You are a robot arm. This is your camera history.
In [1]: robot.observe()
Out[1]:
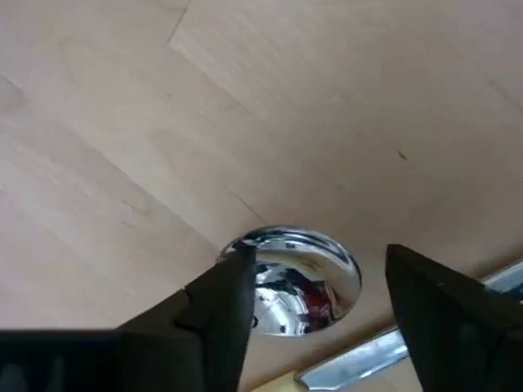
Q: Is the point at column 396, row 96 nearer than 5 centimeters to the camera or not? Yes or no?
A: No
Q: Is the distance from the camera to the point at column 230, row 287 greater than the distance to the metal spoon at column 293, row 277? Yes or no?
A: No
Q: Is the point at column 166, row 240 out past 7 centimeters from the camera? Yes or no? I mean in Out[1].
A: Yes
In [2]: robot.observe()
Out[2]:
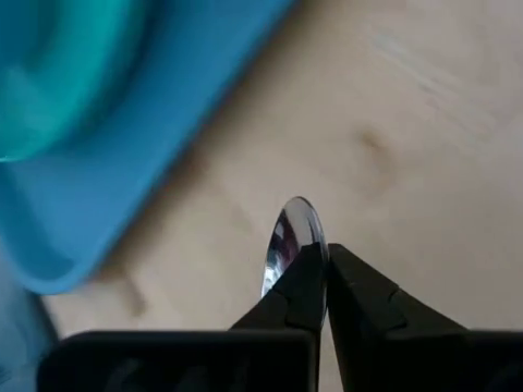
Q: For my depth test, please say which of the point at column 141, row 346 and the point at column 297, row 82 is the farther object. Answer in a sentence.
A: The point at column 297, row 82 lies farther out.
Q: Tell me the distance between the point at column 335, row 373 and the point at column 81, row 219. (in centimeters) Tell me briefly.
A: Just about 20.4 centimeters.
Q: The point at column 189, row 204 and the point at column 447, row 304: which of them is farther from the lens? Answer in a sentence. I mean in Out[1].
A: It would be the point at column 189, row 204.
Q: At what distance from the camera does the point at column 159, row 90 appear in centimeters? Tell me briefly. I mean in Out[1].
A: Looks like 11.3 centimeters.
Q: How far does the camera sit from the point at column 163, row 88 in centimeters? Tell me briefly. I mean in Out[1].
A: Looks like 11.2 centimeters.
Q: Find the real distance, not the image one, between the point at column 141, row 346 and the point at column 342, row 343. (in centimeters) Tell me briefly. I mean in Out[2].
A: Close to 5.9 centimeters.
